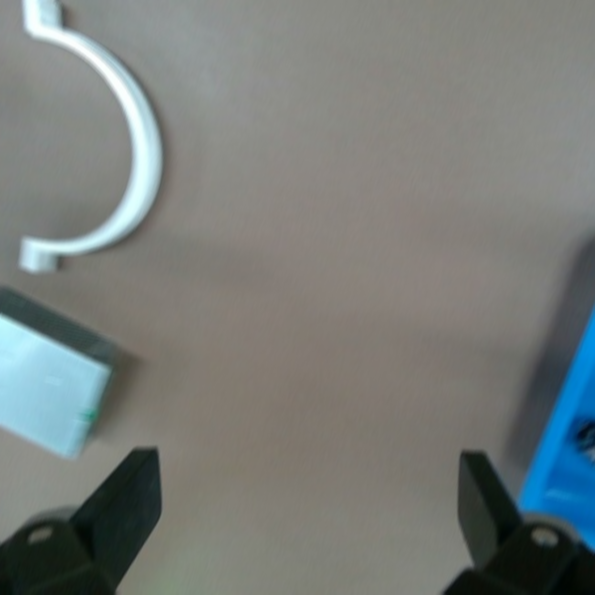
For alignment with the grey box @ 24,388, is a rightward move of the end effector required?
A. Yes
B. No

B

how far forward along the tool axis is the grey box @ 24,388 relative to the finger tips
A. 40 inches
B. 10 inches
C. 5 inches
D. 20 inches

B

